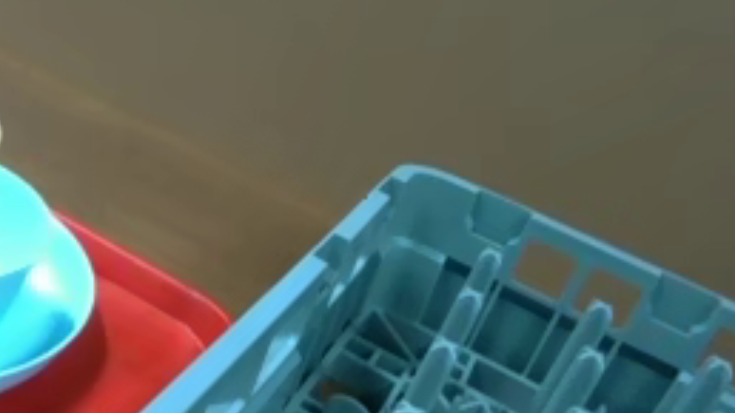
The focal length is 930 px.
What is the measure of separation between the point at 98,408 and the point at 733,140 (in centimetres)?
39.0

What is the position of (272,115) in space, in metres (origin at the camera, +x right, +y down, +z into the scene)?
(-0.069, -0.064, 0.650)

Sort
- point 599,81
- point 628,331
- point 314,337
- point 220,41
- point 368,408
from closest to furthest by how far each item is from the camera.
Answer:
1. point 314,337
2. point 368,408
3. point 628,331
4. point 599,81
5. point 220,41

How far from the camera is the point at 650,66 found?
0.573 metres

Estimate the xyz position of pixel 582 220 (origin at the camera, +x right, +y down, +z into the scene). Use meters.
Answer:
(0.128, 0.008, 0.612)

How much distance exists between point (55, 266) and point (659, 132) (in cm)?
35.9

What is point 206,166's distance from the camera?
648 mm

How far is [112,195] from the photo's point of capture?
562 mm

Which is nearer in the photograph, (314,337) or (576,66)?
(314,337)

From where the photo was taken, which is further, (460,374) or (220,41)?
(220,41)

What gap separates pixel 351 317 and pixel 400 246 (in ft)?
0.154

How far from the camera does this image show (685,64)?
1.864ft

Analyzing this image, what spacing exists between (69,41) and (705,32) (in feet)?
1.409

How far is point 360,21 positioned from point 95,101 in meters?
0.216

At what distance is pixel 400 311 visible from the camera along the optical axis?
1.646 feet

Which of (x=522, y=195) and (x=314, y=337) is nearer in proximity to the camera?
(x=314, y=337)

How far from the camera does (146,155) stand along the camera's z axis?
2.070 feet

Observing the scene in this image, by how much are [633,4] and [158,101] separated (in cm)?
32.5

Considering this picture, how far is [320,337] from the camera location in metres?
0.413

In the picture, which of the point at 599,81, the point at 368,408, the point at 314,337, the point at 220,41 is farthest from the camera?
the point at 220,41

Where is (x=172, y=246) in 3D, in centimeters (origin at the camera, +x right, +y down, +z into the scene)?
(-11.4, 2.3, 53.2)

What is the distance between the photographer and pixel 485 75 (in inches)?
23.64

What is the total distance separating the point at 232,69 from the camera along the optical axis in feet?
2.126
